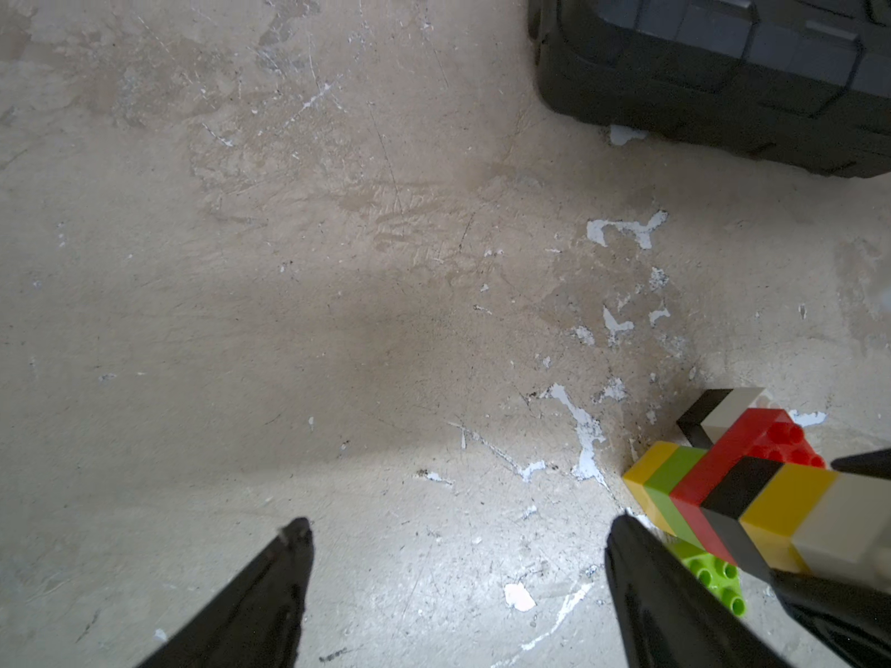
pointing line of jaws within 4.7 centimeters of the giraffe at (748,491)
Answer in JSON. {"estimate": false}
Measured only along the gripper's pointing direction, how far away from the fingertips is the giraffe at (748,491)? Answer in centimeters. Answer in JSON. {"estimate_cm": 4.2}
